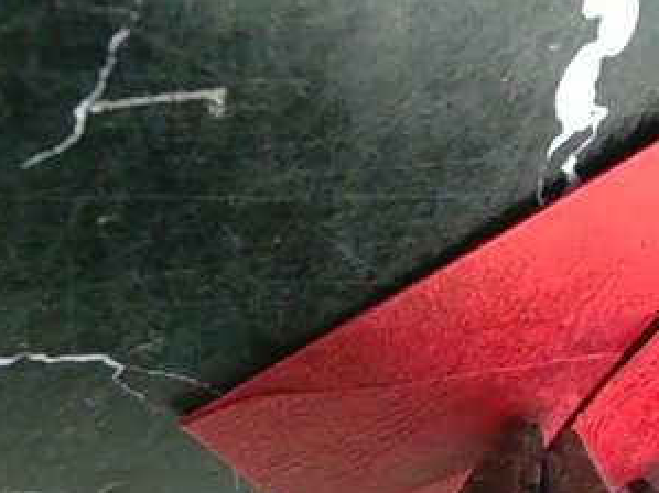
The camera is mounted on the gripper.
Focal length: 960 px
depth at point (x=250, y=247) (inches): 3.4
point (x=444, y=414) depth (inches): 4.9
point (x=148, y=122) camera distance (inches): 2.9
